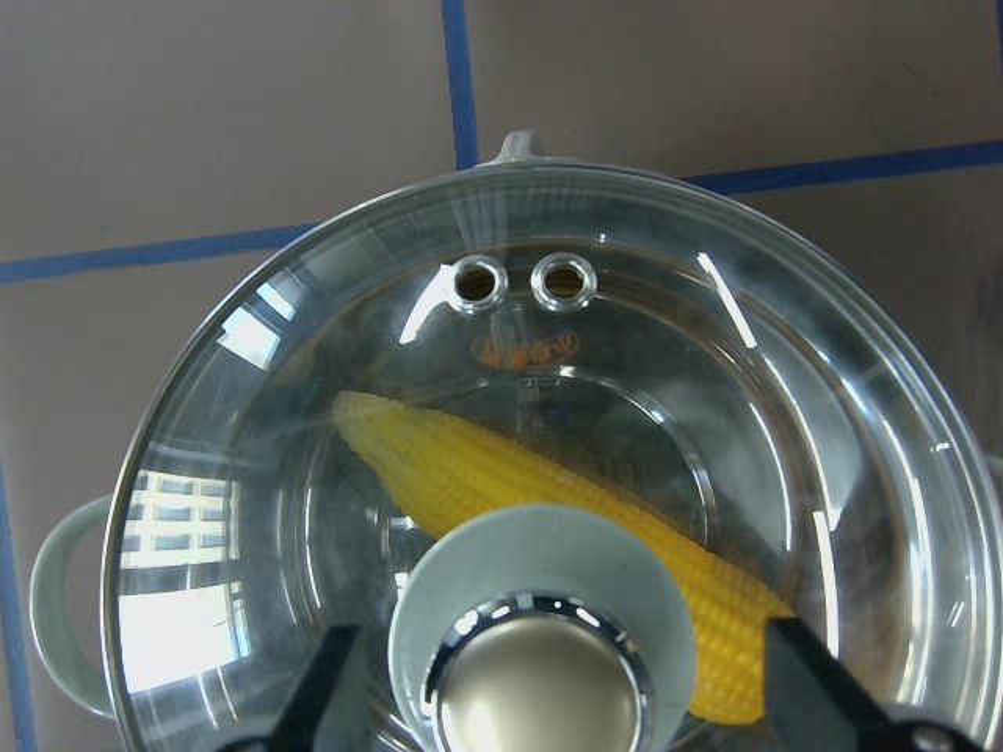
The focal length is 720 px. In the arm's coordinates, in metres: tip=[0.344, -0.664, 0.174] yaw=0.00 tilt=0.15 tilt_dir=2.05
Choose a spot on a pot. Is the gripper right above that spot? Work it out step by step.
Pot: at (621, 321)
Spot straight below the gripper: (560, 643)
Gap right in the picture ~ 0.024 m
Gap up in the picture ~ 0.081 m
Picture right, in the arm's axes = (cos(yaw), sin(yaw)) = (cos(0.00), sin(0.00)) = (1.000, 0.000)
Picture up, in the arm's axes = (-sin(yaw), cos(yaw)) = (0.000, 1.000)
Move = gap right * picture right + gap up * picture up = 0.024 * (1.000, 0.000) + 0.081 * (0.000, 1.000) = (0.024, 0.081) m
New position = tip + move = (0.344, -0.664) + (0.024, 0.081) = (0.368, -0.583) m
Length of the move = sqrt(0.024**2 + 0.081**2) = 0.084 m
Lined up (within 0.02 m)? 0.084 >= 0.02, so no
